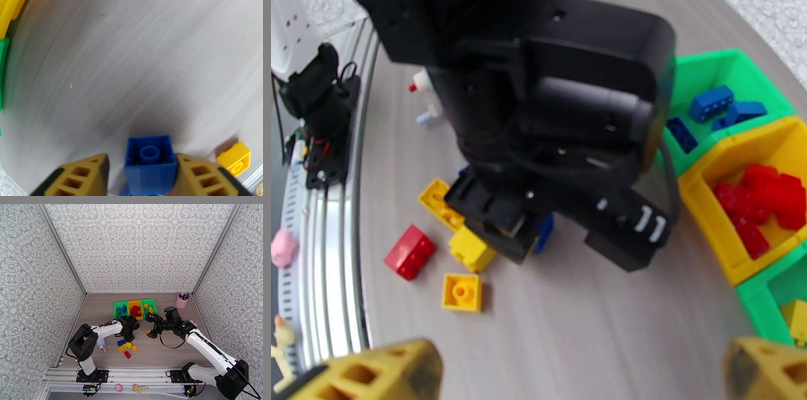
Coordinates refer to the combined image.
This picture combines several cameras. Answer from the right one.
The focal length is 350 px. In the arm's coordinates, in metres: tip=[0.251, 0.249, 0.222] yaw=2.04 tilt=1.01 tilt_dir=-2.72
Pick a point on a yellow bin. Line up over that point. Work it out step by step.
Yellow bin: at (723, 162)
Going straight down, the gripper lands at: (572, 373)
Gap right in the picture ≈ 0.150 m
Gap up in the picture ≈ 0.193 m
Picture right, in the arm's axes = (cos(yaw), sin(yaw)) = (cos(2.04), sin(2.04)) = (-0.452, 0.892)
Picture up, in the arm's axes = (-sin(yaw), cos(yaw)) = (-0.892, -0.452)
Move = gap right · picture right + gap up · picture up = 0.150 · (-0.452, 0.892) + 0.193 · (-0.892, -0.452) = (-0.240, 0.047) m
Goal = tip + move = (0.251, 0.249) + (-0.240, 0.047) = (0.011, 0.296) m
Distance to move = √((-0.240)² + 0.047²) = 0.245 m
Lined up before the move (within 0.02 m)? 0.245 ≥ 0.02, so no
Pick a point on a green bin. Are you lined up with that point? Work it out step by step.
Green bin: at (798, 277)
Going straight down, the gripper lands at: (572, 373)
Gap right in the picture ≈ 0.252 m
Gap up in the picture ≈ 0.080 m
Picture right, in the arm's axes = (cos(yaw), sin(yaw)) = (cos(2.04), sin(2.04)) = (-0.452, 0.892)
Picture up, in the arm's axes = (-sin(yaw), cos(yaw)) = (-0.892, -0.452)
Move = gap right · picture right + gap up · picture up = 0.252 · (-0.452, 0.892) + 0.080 · (-0.892, -0.452) = (-0.185, 0.189) m
Goal = tip + move = (0.251, 0.249) + (-0.185, 0.189) = (0.066, 0.438) m
Distance to move = √((-0.185)² + 0.189²) = 0.264 m
Lined up (within 0.02 m)? 0.264 ≥ 0.02, so no
